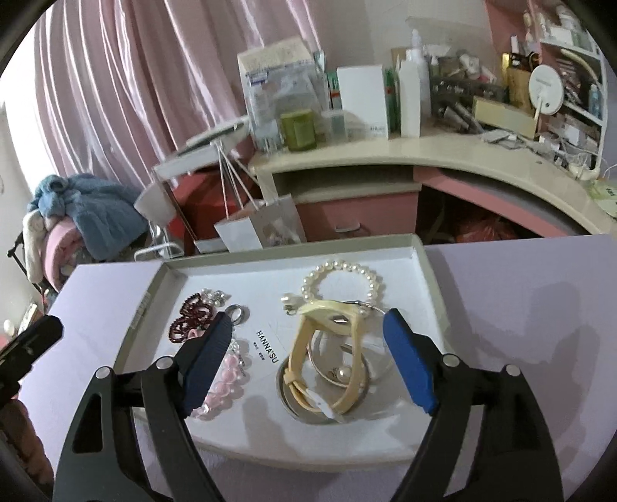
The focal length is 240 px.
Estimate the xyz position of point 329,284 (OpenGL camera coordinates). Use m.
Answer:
(0.021, -0.031, -0.222)

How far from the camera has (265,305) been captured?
221 mm

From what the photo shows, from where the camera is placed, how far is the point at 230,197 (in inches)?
21.32

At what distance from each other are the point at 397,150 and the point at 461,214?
46.1cm

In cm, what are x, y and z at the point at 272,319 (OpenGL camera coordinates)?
(-3.2, -6.2, -20.8)

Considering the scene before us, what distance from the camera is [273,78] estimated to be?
0.459 meters

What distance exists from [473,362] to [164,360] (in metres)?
0.199

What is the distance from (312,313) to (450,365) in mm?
113

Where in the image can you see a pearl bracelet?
(343, 280)

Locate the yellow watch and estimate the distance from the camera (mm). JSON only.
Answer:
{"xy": [327, 359], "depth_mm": 171}

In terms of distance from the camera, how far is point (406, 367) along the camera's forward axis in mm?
81

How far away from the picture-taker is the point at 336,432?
12.8 cm

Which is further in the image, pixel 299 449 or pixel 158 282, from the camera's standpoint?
pixel 158 282

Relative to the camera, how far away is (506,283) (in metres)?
0.174

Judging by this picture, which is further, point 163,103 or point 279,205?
point 163,103

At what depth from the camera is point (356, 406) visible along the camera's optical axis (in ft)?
0.456

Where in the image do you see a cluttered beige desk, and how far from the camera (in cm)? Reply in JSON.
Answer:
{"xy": [424, 155], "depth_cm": 43.4}

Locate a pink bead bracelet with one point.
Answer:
[225, 380]

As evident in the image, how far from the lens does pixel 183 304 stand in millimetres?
242

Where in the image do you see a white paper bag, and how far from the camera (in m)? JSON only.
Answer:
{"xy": [262, 228], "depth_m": 0.524}

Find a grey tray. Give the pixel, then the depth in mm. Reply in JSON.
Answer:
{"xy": [398, 277], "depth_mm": 211}

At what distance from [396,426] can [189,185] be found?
0.732 meters

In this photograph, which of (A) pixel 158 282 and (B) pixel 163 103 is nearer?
(A) pixel 158 282
